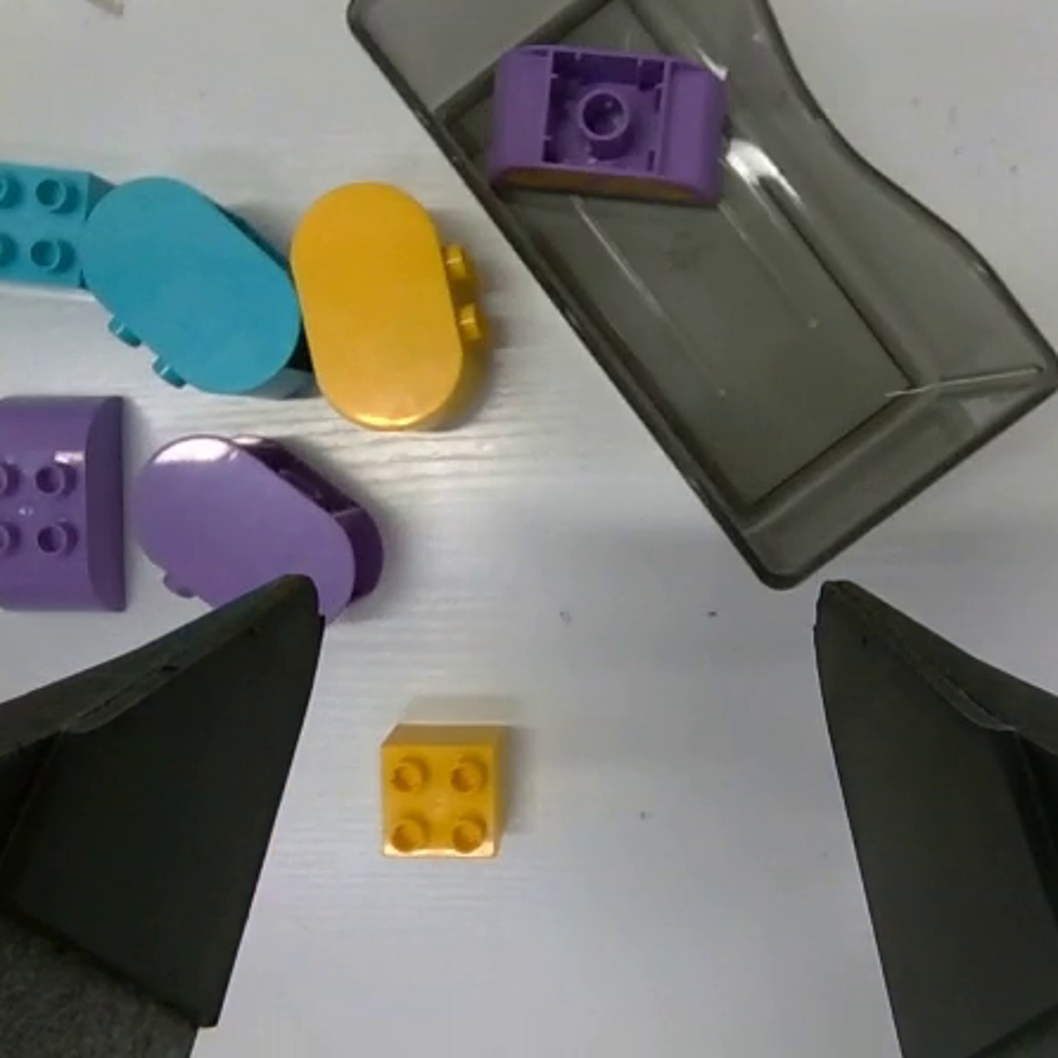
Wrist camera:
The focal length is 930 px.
What does the small yellow brick near (449, 791) measure across (cm)? About 3.3 centimetres.
Not the pixel distance, the real one: how far is the purple brick near (48, 501) from the dark grey bin near (840, 373) (cm)? About 22.1 centimetres.
